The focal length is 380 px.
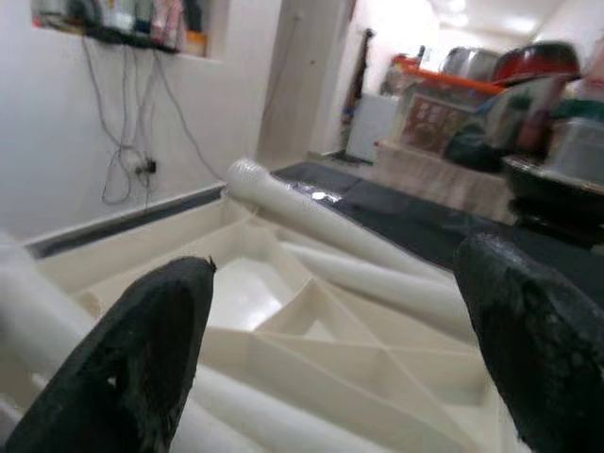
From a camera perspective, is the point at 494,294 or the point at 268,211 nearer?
the point at 494,294

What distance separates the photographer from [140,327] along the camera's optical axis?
6.6 centimetres

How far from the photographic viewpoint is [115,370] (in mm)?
61

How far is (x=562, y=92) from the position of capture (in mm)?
1170

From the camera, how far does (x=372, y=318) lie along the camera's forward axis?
301 mm

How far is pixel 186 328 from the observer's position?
0.082 meters

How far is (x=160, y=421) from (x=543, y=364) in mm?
71

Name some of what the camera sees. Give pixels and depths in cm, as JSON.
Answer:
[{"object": "ribs", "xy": [312, 330], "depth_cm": 27.9}]

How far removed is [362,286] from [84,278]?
0.714ft

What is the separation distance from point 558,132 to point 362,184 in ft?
1.942

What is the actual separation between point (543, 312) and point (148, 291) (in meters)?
0.072

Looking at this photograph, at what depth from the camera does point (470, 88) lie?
1217 millimetres

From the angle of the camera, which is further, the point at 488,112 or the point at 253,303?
the point at 488,112

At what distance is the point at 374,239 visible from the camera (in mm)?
391

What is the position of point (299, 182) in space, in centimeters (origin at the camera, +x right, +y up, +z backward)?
(-0.1, 6.9, -65.6)

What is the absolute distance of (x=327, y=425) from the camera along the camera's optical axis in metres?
0.208

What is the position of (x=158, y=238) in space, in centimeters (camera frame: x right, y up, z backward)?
(-12.8, -1.4, -34.5)

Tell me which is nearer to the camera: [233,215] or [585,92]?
[233,215]
